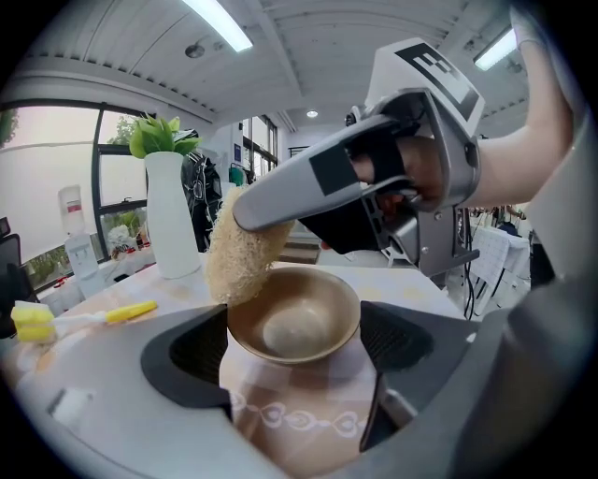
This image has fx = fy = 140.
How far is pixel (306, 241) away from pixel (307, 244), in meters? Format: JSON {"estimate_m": 0.122}
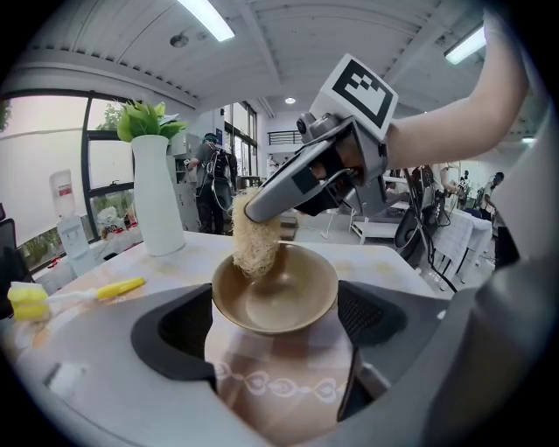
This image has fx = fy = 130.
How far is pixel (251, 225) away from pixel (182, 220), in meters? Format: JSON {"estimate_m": 2.433}
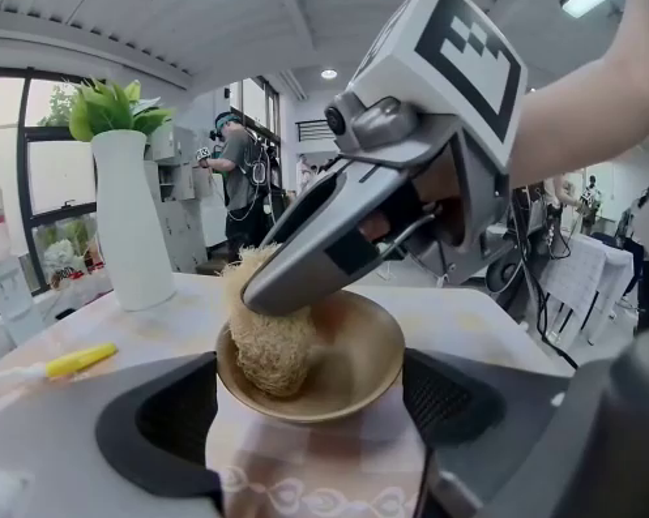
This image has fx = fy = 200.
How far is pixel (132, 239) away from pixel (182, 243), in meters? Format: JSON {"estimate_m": 2.360}
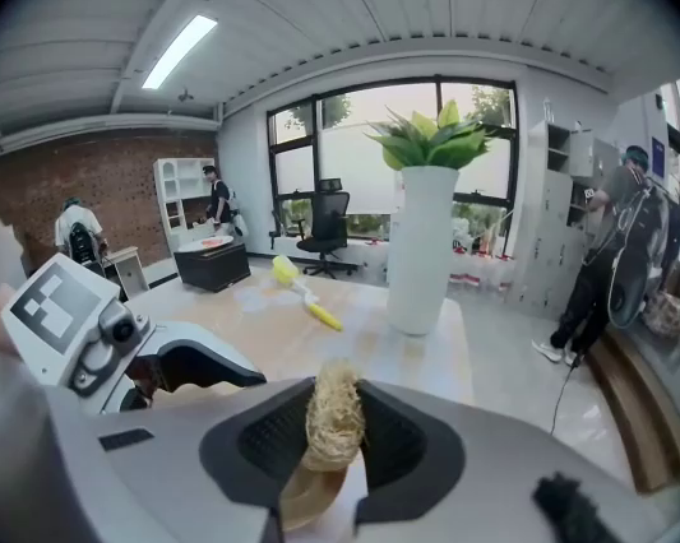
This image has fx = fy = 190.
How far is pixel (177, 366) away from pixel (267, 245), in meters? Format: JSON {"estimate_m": 3.473}
